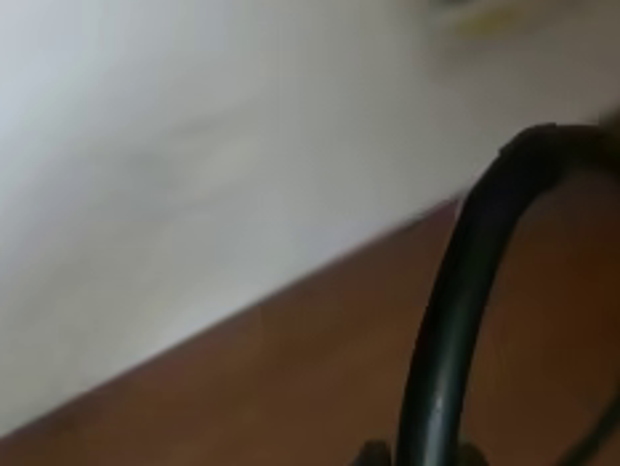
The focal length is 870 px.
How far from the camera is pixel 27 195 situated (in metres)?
0.56

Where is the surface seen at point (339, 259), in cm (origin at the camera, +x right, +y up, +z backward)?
(2.5, -2.1, -70.0)

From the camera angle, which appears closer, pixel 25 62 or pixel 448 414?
pixel 448 414

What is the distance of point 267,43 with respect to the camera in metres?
0.53

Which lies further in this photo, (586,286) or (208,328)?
(208,328)

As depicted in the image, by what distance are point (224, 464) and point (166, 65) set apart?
0.29 m

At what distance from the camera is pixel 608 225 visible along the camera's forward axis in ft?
2.06

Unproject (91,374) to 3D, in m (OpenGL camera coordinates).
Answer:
(-0.168, -0.109, -0.709)

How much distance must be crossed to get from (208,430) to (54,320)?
136 millimetres

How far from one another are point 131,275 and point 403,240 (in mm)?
206

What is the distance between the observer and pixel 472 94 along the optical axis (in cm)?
61.1

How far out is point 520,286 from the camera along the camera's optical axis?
628mm

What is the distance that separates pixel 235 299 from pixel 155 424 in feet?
0.36

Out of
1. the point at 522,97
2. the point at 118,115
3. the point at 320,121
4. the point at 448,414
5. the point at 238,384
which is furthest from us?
the point at 238,384

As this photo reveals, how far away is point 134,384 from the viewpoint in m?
0.71

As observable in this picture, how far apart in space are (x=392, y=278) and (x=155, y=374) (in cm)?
20.2

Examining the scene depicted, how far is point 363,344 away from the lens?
2.137ft

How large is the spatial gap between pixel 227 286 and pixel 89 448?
161 mm

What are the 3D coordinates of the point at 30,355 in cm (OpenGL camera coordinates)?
(-20.2, -8.9, -66.9)

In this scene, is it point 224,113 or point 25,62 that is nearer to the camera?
point 25,62

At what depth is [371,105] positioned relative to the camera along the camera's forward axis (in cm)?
58.9

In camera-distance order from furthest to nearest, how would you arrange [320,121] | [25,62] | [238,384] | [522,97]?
1. [238,384]
2. [522,97]
3. [320,121]
4. [25,62]

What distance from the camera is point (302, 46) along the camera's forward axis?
53.5 centimetres
